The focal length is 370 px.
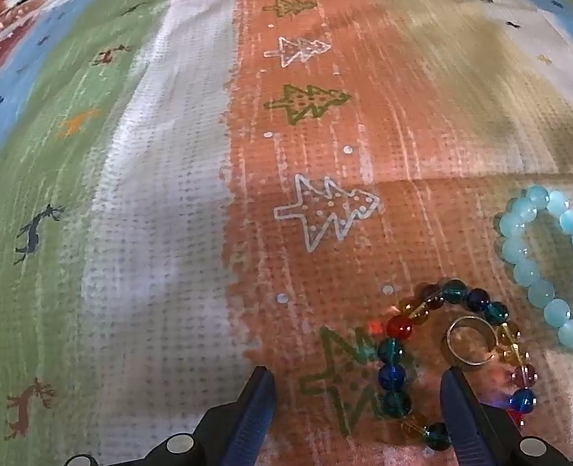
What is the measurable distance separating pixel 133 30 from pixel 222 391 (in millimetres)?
292

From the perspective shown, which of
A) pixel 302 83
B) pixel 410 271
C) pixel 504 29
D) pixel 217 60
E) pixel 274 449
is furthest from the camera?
pixel 504 29

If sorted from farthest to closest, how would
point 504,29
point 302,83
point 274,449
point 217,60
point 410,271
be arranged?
point 504,29 → point 217,60 → point 302,83 → point 410,271 → point 274,449

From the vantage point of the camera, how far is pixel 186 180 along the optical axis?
0.532 feet

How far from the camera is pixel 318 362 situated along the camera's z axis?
0.385ft

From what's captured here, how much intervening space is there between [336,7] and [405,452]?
293 mm

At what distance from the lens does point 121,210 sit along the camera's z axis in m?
0.16

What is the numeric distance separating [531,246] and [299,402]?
0.381 ft

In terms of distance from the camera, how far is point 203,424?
83mm

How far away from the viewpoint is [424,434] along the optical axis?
9.9 cm

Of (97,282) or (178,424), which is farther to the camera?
(97,282)

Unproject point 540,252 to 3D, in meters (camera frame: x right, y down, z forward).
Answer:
(0.109, 0.005, 0.131)

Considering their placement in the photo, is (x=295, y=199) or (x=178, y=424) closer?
(x=178, y=424)

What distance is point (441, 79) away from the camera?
19.3cm

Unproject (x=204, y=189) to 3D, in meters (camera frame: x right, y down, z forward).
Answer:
(-0.036, -0.020, 0.158)

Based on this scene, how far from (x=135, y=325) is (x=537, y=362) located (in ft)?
0.50

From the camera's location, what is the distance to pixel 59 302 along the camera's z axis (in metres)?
0.13

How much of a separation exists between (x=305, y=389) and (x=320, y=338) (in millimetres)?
18

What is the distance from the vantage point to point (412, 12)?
24.4 cm

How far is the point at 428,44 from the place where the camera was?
21.6 cm

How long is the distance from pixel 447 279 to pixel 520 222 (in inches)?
1.90

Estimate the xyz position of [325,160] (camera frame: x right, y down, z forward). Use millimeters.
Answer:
(17, -32, 162)

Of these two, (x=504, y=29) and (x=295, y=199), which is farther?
(x=504, y=29)
